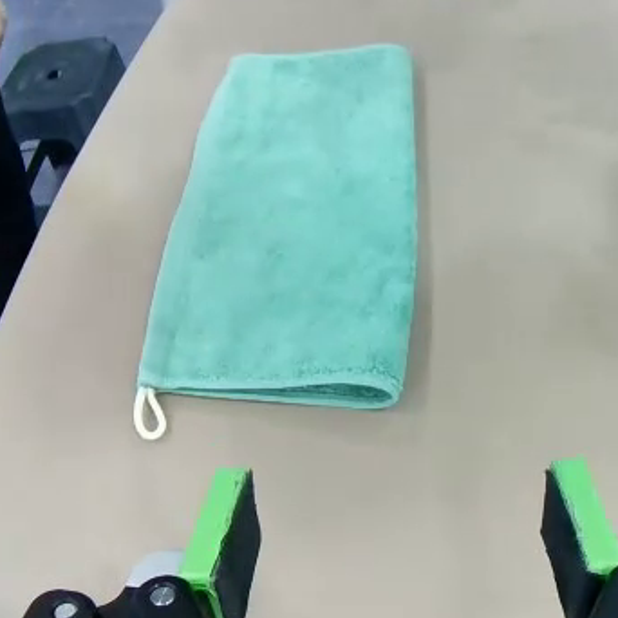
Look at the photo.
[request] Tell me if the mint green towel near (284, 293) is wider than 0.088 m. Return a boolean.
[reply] true
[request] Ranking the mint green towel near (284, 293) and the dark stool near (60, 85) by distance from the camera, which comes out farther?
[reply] dark stool
